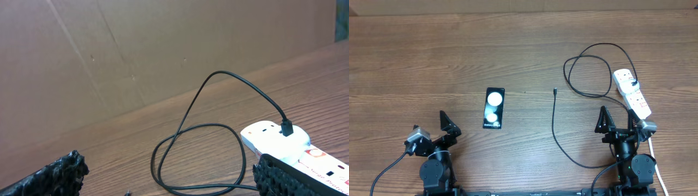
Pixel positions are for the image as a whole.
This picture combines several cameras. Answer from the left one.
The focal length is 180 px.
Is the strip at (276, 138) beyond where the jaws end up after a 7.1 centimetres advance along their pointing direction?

Yes.

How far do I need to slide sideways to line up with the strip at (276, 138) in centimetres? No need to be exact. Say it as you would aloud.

Fifteen centimetres right.

